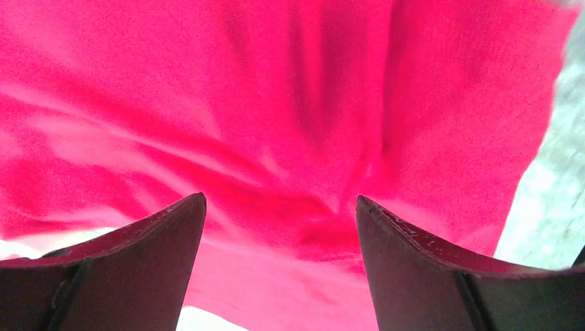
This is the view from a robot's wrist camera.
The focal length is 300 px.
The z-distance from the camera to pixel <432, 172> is 15.8 centimeters.
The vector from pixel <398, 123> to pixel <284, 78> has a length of 6.3 centimeters.
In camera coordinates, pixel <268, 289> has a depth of 24.1 centimeters.
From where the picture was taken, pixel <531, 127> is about 13.9 centimeters away.
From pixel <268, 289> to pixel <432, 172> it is 15.8 centimeters.
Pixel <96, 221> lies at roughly 22.5 centimeters from the camera.
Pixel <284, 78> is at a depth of 15.4 centimeters.
